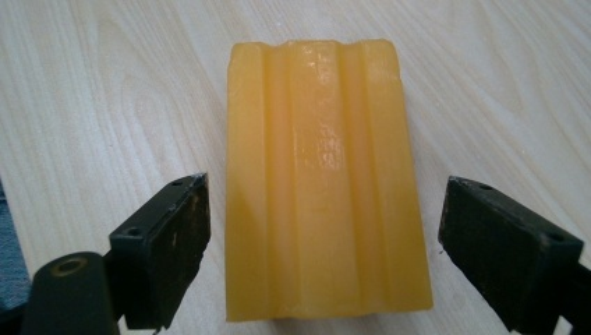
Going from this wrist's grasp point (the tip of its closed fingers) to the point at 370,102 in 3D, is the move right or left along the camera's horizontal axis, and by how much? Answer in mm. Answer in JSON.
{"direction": "right", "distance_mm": 21}

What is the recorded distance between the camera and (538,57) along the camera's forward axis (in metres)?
0.161

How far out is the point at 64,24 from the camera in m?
0.162

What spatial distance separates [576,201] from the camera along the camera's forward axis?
14.4 cm

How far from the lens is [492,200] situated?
75 mm

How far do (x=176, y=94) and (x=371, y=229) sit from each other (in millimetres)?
115

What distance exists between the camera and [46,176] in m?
0.143

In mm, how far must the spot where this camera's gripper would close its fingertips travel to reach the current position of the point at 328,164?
9

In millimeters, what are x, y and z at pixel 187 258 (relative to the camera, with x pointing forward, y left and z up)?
(78, 28, -24)

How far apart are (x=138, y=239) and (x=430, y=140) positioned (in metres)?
0.136

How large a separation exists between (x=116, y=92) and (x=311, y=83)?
0.103m

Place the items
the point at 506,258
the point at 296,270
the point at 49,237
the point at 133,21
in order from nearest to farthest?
the point at 506,258
the point at 296,270
the point at 49,237
the point at 133,21

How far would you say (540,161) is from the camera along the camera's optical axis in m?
0.148

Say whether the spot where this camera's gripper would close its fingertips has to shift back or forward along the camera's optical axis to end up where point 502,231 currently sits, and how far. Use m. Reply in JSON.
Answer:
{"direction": "back", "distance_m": 0.043}

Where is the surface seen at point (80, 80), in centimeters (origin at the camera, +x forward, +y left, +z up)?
(15.5, 11.0, 4.5)

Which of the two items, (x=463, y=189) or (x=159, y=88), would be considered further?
(x=159, y=88)

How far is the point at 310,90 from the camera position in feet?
0.399

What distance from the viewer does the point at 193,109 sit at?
0.152m

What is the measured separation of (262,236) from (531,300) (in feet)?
0.254

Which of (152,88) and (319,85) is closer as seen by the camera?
(319,85)

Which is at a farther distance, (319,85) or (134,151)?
(134,151)

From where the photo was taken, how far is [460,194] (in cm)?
8.4

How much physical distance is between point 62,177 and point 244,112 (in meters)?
0.098

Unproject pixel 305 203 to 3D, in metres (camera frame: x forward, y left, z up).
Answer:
(0.112, -0.004, -0.013)

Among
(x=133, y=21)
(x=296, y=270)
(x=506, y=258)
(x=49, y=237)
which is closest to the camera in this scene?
(x=506, y=258)

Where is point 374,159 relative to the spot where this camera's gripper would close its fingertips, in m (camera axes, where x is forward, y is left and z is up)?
(0.004, -0.022, 0.009)

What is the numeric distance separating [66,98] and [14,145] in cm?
3.2
